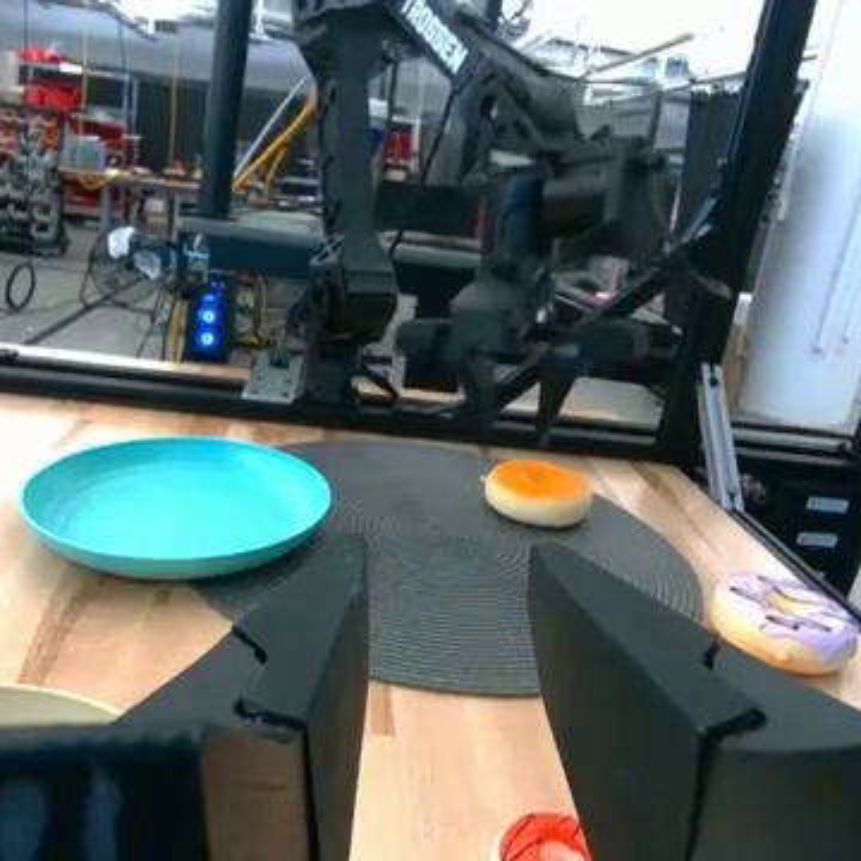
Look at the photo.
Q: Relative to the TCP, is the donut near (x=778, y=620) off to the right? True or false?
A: true
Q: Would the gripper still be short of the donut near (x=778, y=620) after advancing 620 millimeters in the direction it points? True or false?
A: false
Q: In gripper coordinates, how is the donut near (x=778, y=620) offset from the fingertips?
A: 202 millimeters to the right, 182 millimeters down, 267 millimeters forward
